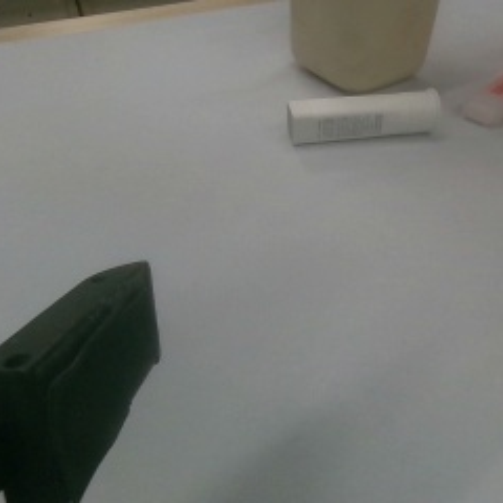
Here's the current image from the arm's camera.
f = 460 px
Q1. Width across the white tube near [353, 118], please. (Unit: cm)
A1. Probably around 2.2 cm.

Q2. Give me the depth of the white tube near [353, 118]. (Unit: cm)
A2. About 25.8 cm from the camera.

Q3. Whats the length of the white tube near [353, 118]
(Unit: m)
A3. 0.088 m, roughly.

